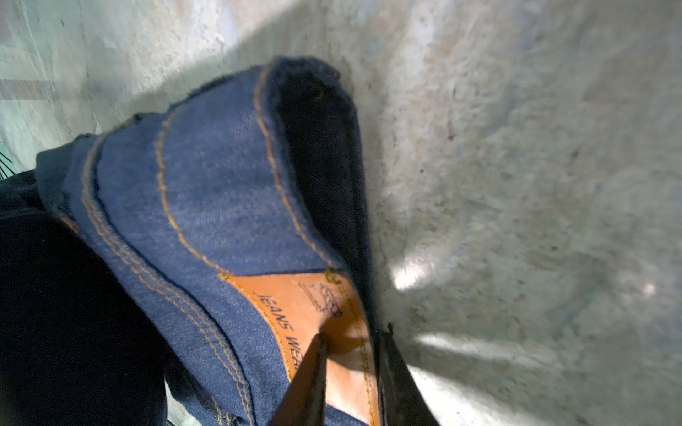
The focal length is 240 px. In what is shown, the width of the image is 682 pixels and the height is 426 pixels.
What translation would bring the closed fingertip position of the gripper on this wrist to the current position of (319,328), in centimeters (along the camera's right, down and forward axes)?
(-1.0, -1.2, -1.1)

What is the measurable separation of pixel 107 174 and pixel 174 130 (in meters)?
0.041

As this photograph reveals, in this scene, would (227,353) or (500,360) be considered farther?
(227,353)

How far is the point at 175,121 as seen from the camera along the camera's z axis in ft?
0.232

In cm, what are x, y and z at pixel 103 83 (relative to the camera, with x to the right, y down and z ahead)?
(-15.6, -7.7, 15.3)

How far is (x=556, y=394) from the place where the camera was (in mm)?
66

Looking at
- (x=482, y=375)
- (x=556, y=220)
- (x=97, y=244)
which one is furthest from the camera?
(x=97, y=244)

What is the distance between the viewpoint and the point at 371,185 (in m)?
0.076

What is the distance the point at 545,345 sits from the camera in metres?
0.064

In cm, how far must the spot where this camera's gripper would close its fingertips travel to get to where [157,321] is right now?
10.9

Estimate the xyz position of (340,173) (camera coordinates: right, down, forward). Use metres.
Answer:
(-0.001, -0.010, 0.070)

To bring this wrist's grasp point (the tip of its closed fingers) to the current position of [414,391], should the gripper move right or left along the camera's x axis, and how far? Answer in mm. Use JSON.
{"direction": "right", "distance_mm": 18}

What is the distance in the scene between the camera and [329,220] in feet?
0.251

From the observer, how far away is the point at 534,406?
0.231ft

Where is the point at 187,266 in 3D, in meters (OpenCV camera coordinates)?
(-0.061, 0.020, 0.093)

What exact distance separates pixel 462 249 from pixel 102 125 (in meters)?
0.247

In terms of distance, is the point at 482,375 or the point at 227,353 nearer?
the point at 482,375

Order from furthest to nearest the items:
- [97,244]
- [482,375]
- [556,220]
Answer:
[97,244], [482,375], [556,220]

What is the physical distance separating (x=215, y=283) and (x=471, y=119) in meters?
0.102

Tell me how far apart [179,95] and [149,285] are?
0.086m

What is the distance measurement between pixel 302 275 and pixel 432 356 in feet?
0.175

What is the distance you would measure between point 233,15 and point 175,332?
0.144 m

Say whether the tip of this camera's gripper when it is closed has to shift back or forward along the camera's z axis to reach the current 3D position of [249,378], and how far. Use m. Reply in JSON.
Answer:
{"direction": "forward", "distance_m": 0.029}

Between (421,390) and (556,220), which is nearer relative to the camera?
(556,220)

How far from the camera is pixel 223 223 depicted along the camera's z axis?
7.4 centimetres

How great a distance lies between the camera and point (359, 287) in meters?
0.082

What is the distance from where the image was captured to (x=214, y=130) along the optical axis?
6.4 cm
